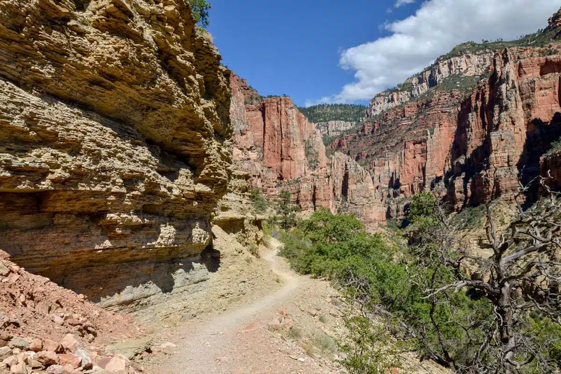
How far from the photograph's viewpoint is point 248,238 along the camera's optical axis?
21.4 m

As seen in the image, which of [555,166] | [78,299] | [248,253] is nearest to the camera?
[78,299]

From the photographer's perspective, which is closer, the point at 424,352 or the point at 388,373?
the point at 388,373

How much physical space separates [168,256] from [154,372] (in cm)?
528

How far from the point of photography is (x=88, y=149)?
798cm

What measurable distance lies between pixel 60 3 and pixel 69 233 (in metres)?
5.61

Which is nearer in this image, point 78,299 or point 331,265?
point 78,299

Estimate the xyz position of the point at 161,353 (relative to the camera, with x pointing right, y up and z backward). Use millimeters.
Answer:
(-2794, -3899, -7348)

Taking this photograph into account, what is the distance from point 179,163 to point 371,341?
9140mm

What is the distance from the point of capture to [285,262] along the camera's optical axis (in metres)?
26.4

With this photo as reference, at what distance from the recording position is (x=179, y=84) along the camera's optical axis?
444 inches

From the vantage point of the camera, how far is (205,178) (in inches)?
519

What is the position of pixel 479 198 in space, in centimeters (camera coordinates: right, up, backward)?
(4392, -263, -6919)

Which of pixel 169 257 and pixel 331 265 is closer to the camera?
pixel 169 257

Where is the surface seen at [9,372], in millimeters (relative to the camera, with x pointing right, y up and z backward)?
(-3410, -2329, -3947)

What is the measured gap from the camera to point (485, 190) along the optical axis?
64750mm

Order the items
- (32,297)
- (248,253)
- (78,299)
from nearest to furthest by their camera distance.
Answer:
1. (32,297)
2. (78,299)
3. (248,253)

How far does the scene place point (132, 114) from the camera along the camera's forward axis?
9914 mm

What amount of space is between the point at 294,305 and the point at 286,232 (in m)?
34.5

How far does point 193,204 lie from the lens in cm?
1238

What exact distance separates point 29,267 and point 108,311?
7.28 ft

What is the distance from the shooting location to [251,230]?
22.3 m

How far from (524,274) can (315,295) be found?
38.0ft
